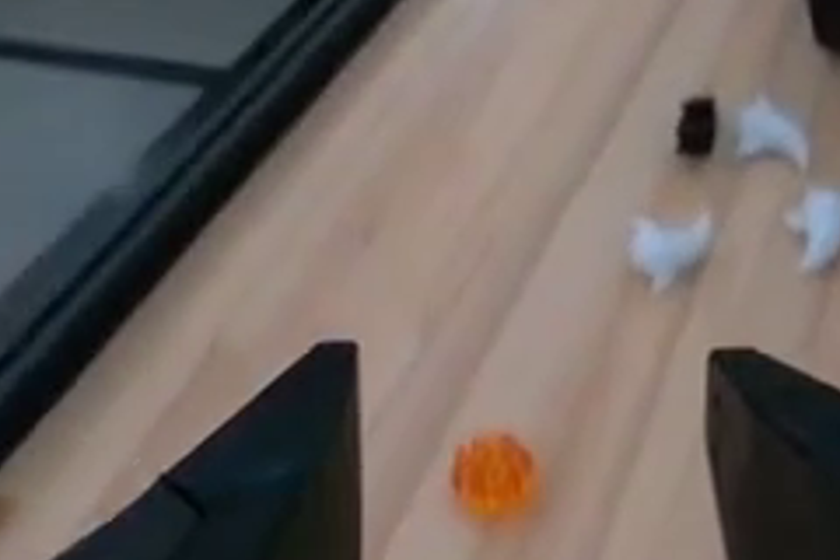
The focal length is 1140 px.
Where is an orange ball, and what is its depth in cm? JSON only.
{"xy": [495, 467], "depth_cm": 31.3}
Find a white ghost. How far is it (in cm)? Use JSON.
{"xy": [666, 246], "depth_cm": 37.0}
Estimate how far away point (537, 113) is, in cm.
45.2
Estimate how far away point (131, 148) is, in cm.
204.8
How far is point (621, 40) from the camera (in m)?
0.483
